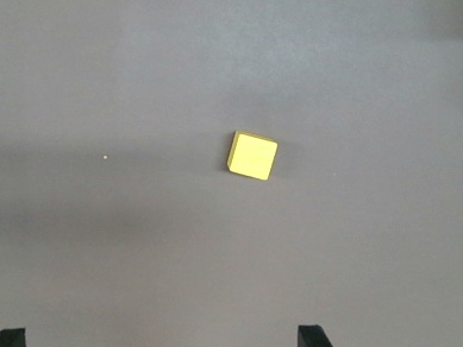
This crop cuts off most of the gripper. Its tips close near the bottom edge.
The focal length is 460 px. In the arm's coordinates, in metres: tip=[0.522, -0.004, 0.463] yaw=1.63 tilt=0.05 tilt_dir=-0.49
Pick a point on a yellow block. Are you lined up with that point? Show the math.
Yellow block: pixel (252, 153)
Where the gripper would land: (191, 156)
Error right in the image ~ 0.078 m
Error up in the image ~ 0.008 m
Image right, in the arm's axes = (cos(yaw), sin(yaw)) = (cos(1.63), sin(1.63)) = (-0.059, 0.998)
Image up, in the arm's axes = (-sin(yaw), cos(yaw)) = (-0.998, -0.059)
Move = error right * image right + error up * image up = 0.078 * (-0.059, 0.998) + 0.008 * (-0.998, -0.059) = (-0.013, 0.077) m
New position = tip + move = (0.522, -0.004) + (-0.013, 0.077) = (0.509, 0.073) m
Distance to move = sqrt((-0.013)**2 + 0.077**2) = 0.078 m
Lined up (within 0.02 m)? 0.078 >= 0.02, so no
